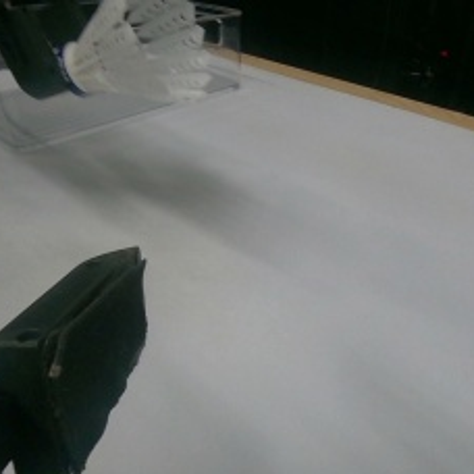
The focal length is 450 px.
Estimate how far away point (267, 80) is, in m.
0.528
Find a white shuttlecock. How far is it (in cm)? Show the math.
Pixel: (136, 57)
Endpoints: (63, 50), (204, 50)
Size in the image = 204 - 63 = 141 px
Real size ≈ 6.8 cm
Distance = focal length · real size / size in the image = 450 · 6.8 / 141 = 21.7 cm
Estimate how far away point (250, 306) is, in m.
0.227
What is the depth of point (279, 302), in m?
0.230
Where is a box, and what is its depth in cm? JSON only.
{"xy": [30, 121], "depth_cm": 35.6}
